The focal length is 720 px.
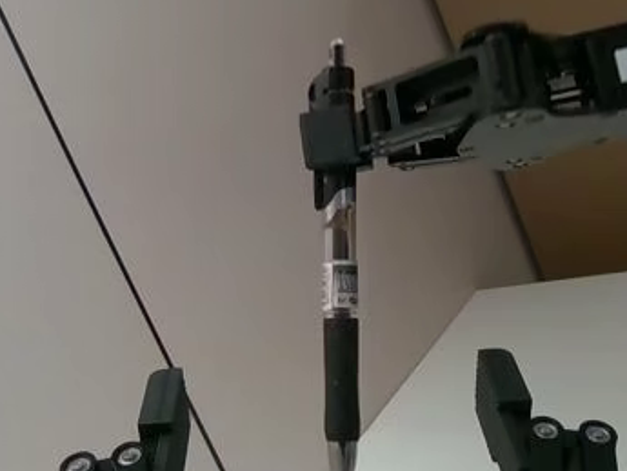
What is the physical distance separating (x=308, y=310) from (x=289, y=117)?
18.3cm

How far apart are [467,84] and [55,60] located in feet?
1.29

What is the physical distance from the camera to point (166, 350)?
1.800 feet

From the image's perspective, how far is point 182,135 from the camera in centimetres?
58.6

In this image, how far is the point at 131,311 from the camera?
0.53 metres

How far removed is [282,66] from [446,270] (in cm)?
32.0

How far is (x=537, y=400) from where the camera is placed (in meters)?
0.64

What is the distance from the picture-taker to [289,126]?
68.7cm

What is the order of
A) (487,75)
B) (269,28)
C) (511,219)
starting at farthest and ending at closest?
(511,219)
(269,28)
(487,75)

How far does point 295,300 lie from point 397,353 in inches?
6.15

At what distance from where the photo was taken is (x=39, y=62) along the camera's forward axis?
0.50 m

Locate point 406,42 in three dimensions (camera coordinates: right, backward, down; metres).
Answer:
(0.114, -0.865, -0.238)

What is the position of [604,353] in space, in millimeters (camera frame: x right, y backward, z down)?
(265, -673, 106)

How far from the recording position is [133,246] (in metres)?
0.54

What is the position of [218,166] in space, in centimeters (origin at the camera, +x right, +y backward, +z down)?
(-8.1, -61.3, -6.0)

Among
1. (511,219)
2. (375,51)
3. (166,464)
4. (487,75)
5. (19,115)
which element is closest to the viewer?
(166,464)

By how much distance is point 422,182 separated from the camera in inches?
33.28

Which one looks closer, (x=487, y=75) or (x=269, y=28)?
(x=487, y=75)

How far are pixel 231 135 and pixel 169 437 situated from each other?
478 millimetres

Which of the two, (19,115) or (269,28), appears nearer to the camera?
(19,115)

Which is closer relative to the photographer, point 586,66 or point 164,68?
point 586,66

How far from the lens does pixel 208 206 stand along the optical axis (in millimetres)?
597

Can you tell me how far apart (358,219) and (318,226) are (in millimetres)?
64
